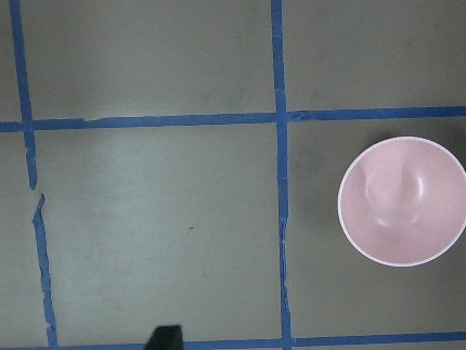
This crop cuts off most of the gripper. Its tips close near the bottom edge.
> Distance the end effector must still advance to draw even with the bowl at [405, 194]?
0.337 metres
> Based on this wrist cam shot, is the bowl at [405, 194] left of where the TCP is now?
no
